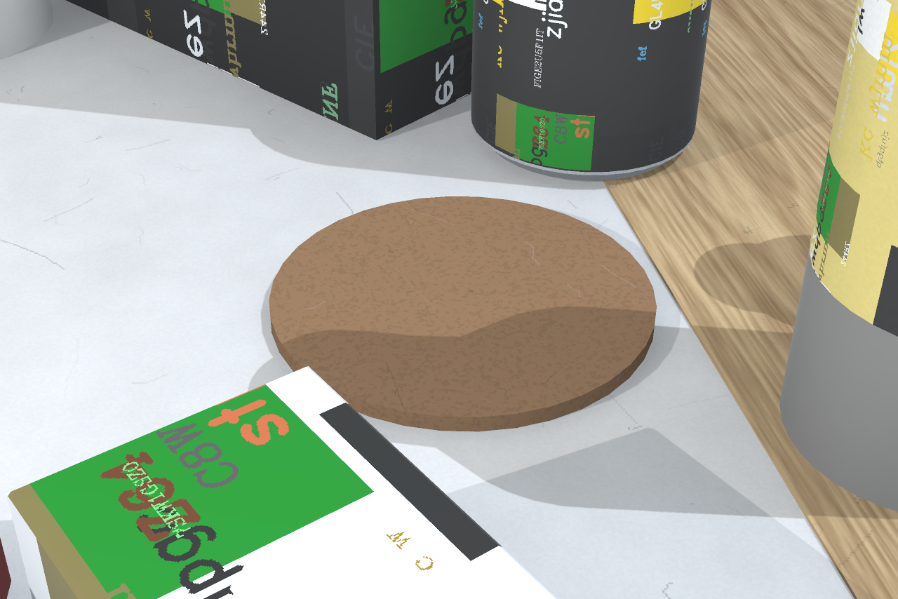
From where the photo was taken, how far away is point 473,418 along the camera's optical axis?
28.1 cm

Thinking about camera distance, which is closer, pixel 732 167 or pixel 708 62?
pixel 732 167

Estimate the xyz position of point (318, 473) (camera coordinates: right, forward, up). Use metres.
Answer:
(-0.021, 0.210, -0.028)

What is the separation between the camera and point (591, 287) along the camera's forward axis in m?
0.322

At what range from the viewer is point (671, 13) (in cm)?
34.4

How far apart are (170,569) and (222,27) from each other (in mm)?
261

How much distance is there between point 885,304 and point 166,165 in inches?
8.41

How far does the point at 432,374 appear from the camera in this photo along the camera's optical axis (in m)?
0.293

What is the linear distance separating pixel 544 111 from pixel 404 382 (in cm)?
10.3

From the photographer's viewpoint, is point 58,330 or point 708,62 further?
point 708,62

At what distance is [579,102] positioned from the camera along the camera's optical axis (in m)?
0.353

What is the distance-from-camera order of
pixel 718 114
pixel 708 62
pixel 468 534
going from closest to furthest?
pixel 468 534
pixel 718 114
pixel 708 62

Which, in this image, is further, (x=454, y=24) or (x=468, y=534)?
(x=454, y=24)

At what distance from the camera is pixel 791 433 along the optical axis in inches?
11.03

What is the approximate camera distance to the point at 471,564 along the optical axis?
0.194m

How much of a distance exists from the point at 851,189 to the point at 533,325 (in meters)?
0.089

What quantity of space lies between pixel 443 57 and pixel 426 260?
9.3cm

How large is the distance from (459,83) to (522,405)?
15.5 cm

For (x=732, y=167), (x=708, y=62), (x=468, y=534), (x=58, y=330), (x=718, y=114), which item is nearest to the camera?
(x=468, y=534)

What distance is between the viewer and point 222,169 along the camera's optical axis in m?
0.377

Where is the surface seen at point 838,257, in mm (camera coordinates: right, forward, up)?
(74, 250, 8)

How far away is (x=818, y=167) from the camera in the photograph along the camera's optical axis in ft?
1.243

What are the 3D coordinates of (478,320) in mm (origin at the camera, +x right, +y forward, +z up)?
(7, 310, -5)
